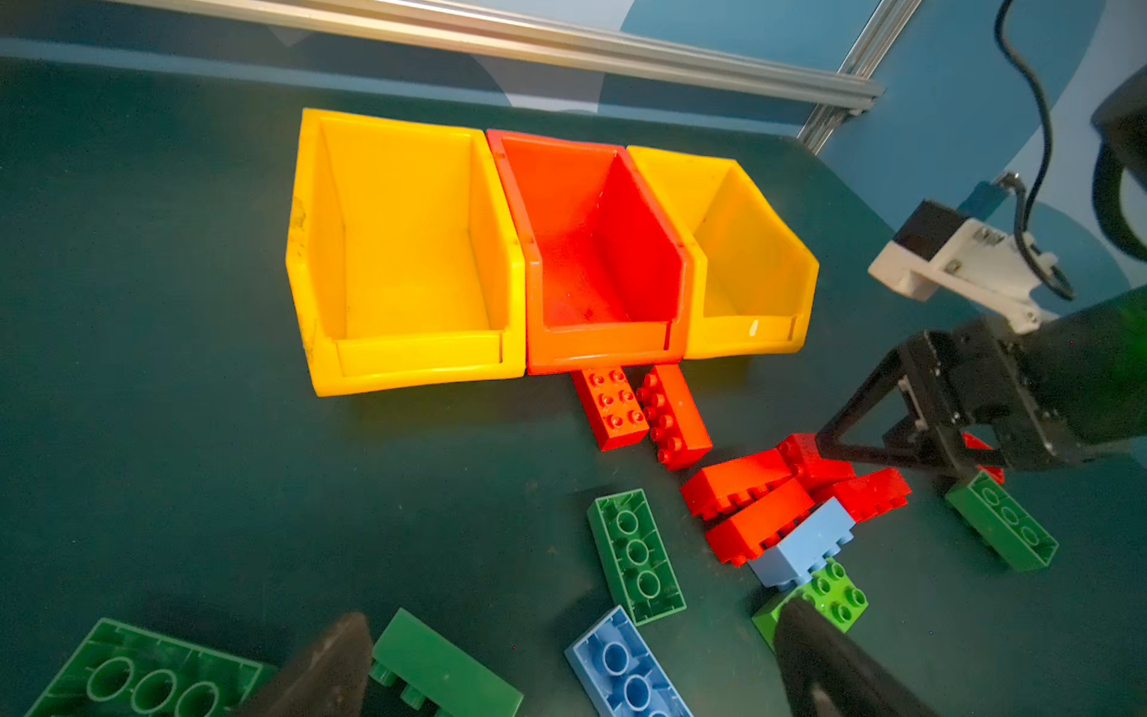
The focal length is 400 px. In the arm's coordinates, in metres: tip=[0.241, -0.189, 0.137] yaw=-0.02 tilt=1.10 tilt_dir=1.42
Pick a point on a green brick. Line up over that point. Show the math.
Green brick: at (444, 671)
Going straight down, the gripper lands at: (495, 665)
Gap right in the image: about -0.024 m
Gap up in the image: about -0.003 m
Image right, in the arm's axes = (cos(yaw), sin(yaw)) = (cos(-0.02), sin(-0.02)) = (1.000, -0.020)
Image up, in the arm's axes = (-sin(yaw), cos(yaw)) = (0.020, 1.000)
Move = gap right * image right + gap up * image up = -0.024 * (1.000, -0.020) + (-0.003) * (0.020, 1.000) = (-0.024, -0.003) m
New position = tip + move = (0.241, -0.189) + (-0.024, -0.003) = (0.217, -0.192) m
Distance to move = sqrt((-0.024)^2 + (-0.003)^2) = 0.024 m
Lined up before the move (within 0.02 m)? 0.024 >= 0.02, so no
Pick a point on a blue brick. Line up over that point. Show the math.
Blue brick: at (626, 671)
Going straight down, the gripper lands at: (495, 665)
Gap right in the image: about 0.063 m
Gap up in the image: about -0.003 m
Image right, in the arm's axes = (cos(yaw), sin(yaw)) = (cos(-0.02), sin(-0.02)) = (1.000, -0.020)
Image up, in the arm's axes = (-sin(yaw), cos(yaw)) = (0.020, 1.000)
Move = gap right * image right + gap up * image up = 0.063 * (1.000, -0.020) + (-0.003) * (0.020, 1.000) = (0.063, -0.004) m
New position = tip + move = (0.241, -0.189) + (0.063, -0.004) = (0.304, -0.193) m
Distance to move = sqrt(0.063^2 + (-0.004)^2) = 0.063 m
Lined up before the move (within 0.02 m)? 0.063 >= 0.02, so no
